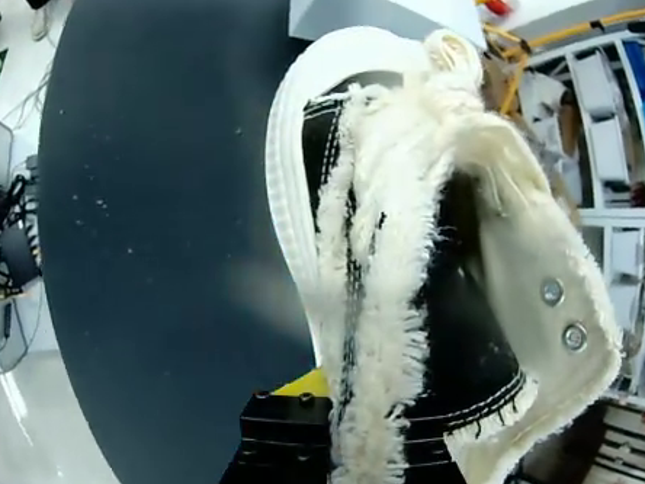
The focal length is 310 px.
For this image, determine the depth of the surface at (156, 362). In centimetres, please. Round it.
33 cm

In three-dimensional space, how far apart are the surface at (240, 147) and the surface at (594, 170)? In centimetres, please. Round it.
204 cm

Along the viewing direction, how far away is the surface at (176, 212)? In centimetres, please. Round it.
35 cm

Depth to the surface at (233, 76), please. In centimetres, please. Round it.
37 cm

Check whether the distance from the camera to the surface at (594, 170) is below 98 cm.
No

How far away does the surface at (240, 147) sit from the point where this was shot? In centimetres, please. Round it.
38 cm

